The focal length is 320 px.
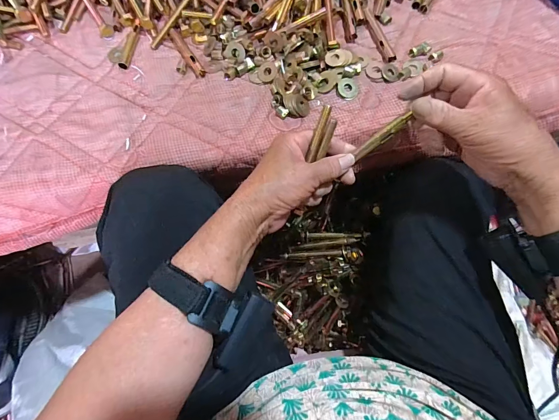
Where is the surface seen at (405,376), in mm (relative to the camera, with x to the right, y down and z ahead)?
(124, 164, 318)

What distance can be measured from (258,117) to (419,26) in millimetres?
249

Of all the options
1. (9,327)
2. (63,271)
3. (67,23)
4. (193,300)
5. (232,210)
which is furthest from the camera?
(63,271)

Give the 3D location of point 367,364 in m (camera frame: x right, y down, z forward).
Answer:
(0.091, 0.159, 0.333)

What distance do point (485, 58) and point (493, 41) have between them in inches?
1.20

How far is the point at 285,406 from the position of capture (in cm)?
28.6

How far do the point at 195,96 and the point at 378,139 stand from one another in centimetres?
22.7

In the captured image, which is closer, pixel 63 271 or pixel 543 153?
pixel 543 153

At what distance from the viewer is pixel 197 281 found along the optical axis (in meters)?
0.264

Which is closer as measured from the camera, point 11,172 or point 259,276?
point 11,172

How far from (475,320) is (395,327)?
85 millimetres

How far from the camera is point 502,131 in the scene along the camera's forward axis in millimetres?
268

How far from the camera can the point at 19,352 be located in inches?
25.89

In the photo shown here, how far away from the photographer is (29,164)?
0.368 m

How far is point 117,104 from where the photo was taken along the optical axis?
39.6cm

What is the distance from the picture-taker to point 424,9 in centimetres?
43.0

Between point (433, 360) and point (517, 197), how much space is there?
0.603ft

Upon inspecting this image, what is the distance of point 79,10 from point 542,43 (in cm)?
61.7

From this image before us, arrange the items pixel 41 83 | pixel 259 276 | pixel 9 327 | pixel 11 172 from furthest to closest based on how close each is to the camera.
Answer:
pixel 9 327 > pixel 259 276 > pixel 41 83 > pixel 11 172

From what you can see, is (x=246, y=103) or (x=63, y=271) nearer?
(x=246, y=103)

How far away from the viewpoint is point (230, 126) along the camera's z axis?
38.1 cm

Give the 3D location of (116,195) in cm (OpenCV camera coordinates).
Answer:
(-16.4, -1.5, 32.5)

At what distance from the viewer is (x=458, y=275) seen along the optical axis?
348 millimetres
